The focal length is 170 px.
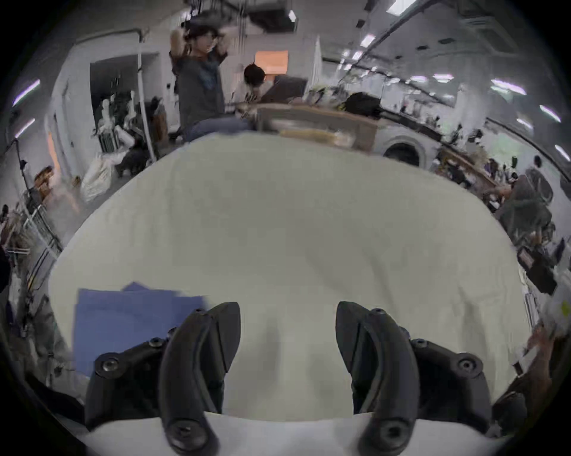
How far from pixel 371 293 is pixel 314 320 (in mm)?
101

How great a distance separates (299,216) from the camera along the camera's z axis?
0.340 m

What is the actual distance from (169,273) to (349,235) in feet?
1.070

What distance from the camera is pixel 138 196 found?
354 mm

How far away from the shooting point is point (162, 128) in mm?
2767

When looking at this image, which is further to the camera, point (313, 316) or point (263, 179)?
point (263, 179)

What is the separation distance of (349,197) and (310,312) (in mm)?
318

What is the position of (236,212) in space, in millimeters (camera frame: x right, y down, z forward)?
(-100, -33, 333)

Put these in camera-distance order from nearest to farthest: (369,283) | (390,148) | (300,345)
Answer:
1. (300,345)
2. (369,283)
3. (390,148)

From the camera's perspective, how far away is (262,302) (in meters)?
0.209

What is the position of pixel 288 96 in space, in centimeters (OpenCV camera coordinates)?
(2.3, -99.1, 102.4)

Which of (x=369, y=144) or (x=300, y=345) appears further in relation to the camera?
(x=369, y=144)

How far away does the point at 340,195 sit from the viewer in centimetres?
42.1

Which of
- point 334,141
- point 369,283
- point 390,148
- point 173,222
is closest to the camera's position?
point 369,283

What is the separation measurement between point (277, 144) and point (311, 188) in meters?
0.422

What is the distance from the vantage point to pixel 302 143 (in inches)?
30.82

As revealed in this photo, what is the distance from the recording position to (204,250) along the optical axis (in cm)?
25.8

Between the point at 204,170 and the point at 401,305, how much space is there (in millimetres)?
586

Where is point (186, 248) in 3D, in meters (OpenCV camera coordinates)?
(-0.170, 0.035, 0.257)

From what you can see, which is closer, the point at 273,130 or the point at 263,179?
the point at 263,179

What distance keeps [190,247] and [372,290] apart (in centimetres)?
30.7

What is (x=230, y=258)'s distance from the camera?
0.254 m

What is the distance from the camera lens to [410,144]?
0.959 meters
